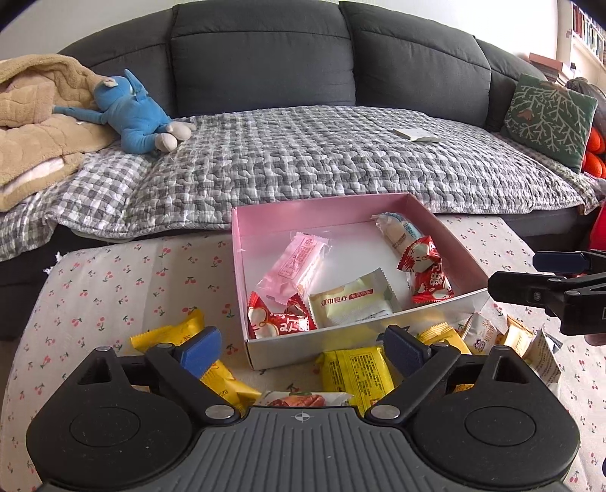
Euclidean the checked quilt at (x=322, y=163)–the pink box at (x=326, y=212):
3.7 in
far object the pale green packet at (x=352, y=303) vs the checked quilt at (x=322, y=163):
the checked quilt
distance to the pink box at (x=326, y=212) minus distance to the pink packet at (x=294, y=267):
3.6 in
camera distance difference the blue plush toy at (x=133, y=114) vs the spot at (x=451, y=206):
3.5 in
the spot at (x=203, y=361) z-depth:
4.4 in
